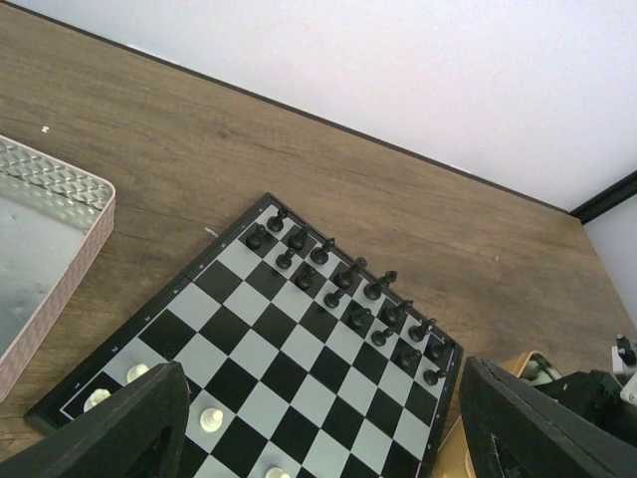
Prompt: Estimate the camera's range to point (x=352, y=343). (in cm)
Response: Around 37.4 centimetres

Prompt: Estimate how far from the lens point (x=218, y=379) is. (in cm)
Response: Around 30.0 centimetres

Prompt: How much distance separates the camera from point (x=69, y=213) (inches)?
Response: Around 12.9 inches

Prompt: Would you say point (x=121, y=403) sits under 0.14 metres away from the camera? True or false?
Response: True

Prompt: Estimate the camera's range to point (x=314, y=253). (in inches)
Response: Around 15.9 inches

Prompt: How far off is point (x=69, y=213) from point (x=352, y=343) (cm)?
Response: Around 27.7 centimetres

